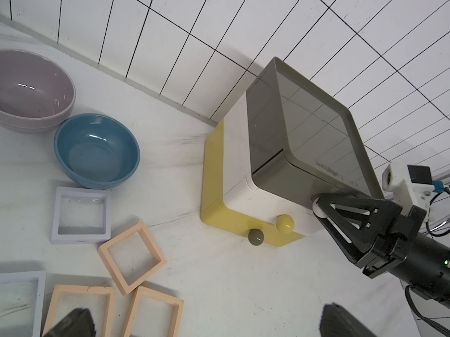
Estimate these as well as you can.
To center the lilac bowl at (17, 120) on the gripper's axis, what sideways and vertical motion is required? About 22.5 cm to the left and 1.1 cm up.
Sideways, where's the yellow knob at (285, 224) compared to the fingertips? It comes to 13.7 cm to the right.
Does the grey knob at (256, 237) appear on the left or right relative to the tool tip? For the grey knob at (256, 237), it's right.
For alignment with the white knob at (321, 214), what lateral step should the arm take? 16.5 cm to the right to line up with the white knob at (321, 214).
How much further along its pointing direction must the tool tip go to reach the level of the white tier at (235, 156)? 30.7 cm along the approach axis.
The gripper tips — how far from the yellow tier at (213, 185)? 34.5 cm away.
what's the side-to-side gap from the fingers to the white tier at (235, 156) Probably 6.1 cm to the right.
